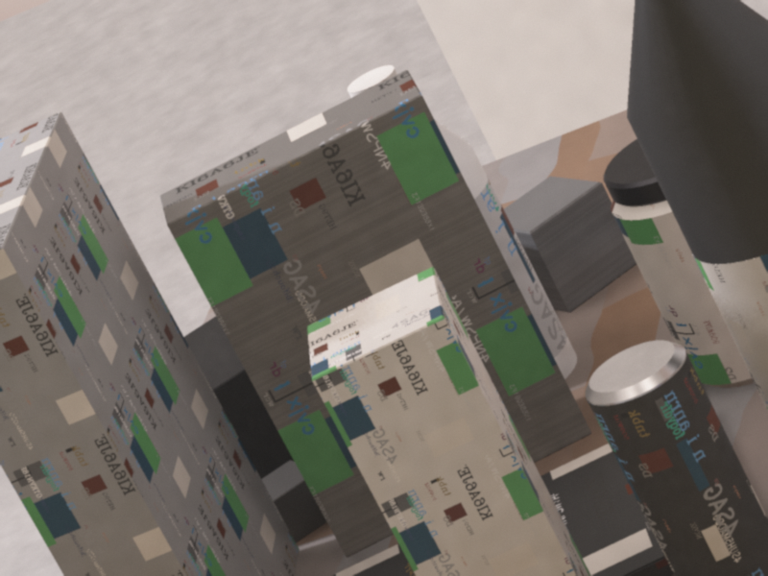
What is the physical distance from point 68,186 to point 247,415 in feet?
0.80

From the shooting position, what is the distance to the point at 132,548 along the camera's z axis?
1767 mm

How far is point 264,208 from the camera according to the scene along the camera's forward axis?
187.2 centimetres

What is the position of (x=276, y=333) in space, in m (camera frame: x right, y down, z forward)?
(-0.059, 0.025, 1.895)

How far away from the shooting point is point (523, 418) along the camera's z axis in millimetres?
1930

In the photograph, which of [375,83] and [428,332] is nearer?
[428,332]

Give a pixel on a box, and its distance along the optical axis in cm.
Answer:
[342,247], 188.5 cm

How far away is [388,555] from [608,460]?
0.13 m

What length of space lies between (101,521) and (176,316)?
3.00 metres

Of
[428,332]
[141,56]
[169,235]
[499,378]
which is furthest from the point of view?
[141,56]

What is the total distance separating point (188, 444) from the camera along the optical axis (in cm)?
186.3

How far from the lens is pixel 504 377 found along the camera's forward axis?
192.1 centimetres

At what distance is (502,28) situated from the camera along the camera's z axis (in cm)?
330.8

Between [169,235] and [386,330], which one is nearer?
[386,330]

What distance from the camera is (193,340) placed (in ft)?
6.92

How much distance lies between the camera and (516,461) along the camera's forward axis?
162.6cm

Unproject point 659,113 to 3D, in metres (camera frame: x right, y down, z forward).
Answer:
(0.130, -0.082, 1.621)

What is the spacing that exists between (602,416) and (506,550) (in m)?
0.08
